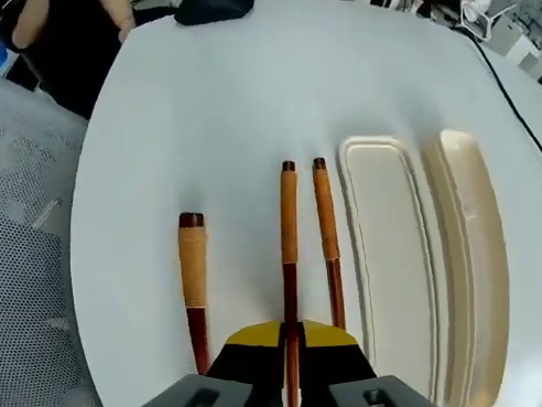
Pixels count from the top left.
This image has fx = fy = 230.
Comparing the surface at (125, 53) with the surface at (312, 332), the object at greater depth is the surface at (125, 53).
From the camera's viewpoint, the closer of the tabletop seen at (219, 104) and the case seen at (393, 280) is the case.
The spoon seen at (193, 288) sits 12.0 centimetres from the camera.
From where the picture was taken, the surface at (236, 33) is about 20.6 centimetres away.
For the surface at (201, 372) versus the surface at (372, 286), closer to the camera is the surface at (201, 372).
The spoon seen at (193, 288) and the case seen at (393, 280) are 12.4 centimetres apart.
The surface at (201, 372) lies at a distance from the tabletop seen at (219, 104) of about 18.8 centimetres.
